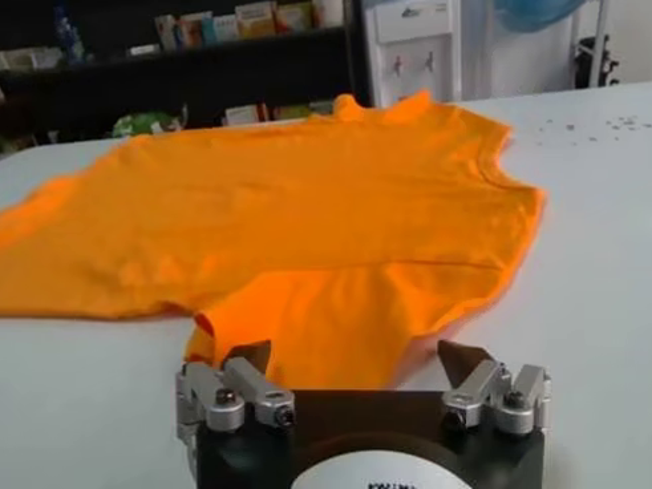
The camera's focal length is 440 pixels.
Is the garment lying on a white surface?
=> Yes, it is spread out on a white tabletop.
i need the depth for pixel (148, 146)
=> 667 millimeters.
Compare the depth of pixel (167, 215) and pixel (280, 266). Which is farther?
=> Pixel (167, 215), by depth.
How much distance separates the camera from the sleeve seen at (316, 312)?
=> Roughly 261 millimeters.
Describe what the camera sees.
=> An orange shirt is spread across a white table, with a dark two-fingered gripper at the bottom of the view. Behind the table are dark shelves holding books and other items, next to a white water dispenser.
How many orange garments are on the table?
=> Just one.
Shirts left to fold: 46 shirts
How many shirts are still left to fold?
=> There are 46 shirts left to fold.
